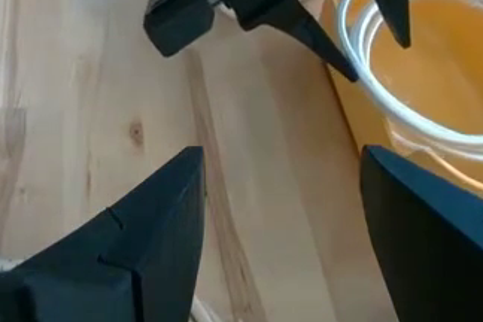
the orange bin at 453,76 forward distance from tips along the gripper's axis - 266mm
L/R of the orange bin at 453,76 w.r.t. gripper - Right
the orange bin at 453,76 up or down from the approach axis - Down
